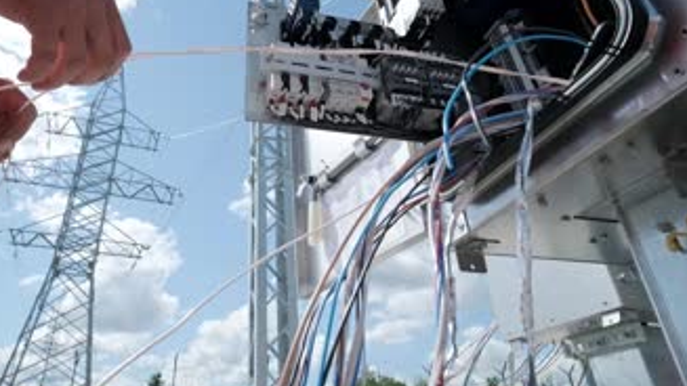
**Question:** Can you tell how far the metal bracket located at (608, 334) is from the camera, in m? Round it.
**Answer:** 1.18 m

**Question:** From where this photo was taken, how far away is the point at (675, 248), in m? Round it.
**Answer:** 0.93 m

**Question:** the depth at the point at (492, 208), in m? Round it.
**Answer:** 1.16 m

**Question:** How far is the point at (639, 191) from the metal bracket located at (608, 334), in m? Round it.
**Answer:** 0.32 m

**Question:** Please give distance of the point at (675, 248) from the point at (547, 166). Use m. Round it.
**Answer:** 0.22 m

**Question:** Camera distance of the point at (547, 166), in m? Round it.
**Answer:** 1.04 m

